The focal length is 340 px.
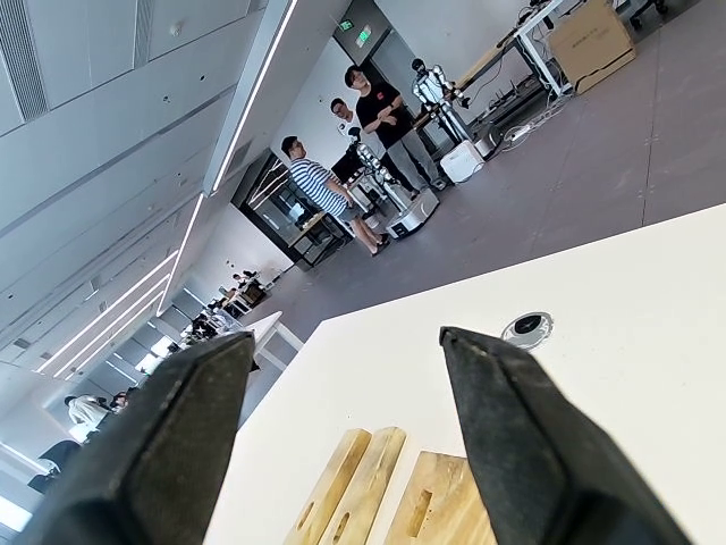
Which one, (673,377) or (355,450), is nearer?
(673,377)

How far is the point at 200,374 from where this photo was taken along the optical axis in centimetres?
7.1

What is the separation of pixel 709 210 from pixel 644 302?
10.6cm

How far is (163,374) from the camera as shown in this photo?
0.069m

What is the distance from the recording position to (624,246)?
12.89 inches

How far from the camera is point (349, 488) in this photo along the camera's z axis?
0.353 metres

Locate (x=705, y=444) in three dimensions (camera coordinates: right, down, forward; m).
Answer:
(0.192, 0.078, 0.186)

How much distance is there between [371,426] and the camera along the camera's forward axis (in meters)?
0.430

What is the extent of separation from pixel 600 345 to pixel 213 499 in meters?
0.300

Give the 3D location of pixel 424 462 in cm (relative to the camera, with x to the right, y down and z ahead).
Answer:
(6.0, 14.0, 30.2)

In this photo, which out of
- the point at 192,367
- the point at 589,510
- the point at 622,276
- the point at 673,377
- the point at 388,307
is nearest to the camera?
the point at 589,510

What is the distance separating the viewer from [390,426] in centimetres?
40.1

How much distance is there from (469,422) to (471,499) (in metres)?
0.197

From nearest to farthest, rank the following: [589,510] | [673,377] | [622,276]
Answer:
[589,510]
[673,377]
[622,276]

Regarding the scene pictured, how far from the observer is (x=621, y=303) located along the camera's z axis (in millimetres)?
286

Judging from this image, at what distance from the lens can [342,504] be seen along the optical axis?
340 mm

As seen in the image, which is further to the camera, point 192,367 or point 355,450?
point 355,450

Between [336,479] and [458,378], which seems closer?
[458,378]

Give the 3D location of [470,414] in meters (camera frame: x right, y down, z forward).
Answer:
(0.027, 0.027, 0.083)

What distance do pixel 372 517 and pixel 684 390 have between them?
255 millimetres

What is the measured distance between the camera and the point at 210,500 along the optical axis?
73 millimetres

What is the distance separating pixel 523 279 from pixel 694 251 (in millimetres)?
154

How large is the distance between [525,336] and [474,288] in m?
0.147
